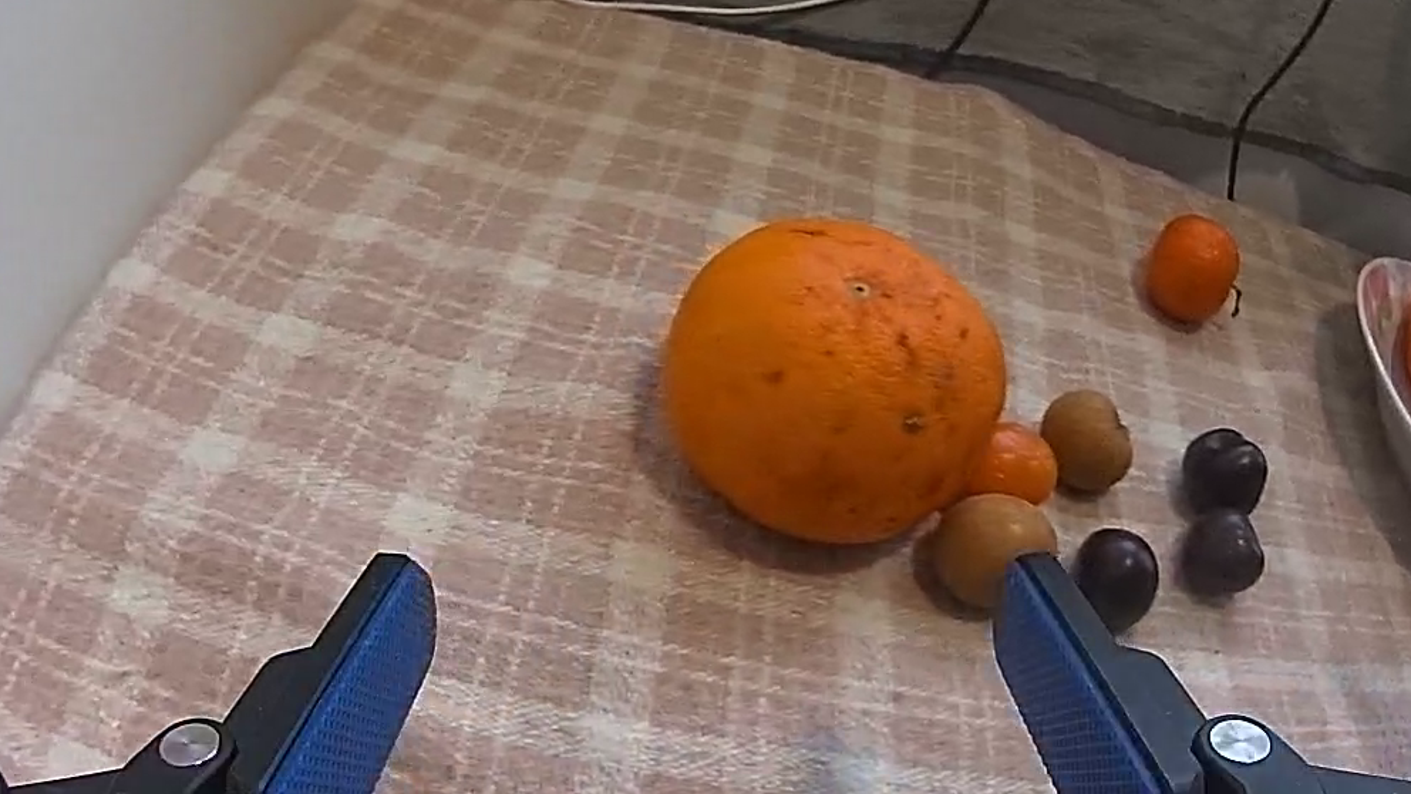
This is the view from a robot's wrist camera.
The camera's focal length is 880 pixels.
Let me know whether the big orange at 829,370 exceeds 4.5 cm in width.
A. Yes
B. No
A. Yes

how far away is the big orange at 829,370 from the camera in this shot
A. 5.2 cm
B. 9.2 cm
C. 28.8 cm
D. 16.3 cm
D. 16.3 cm

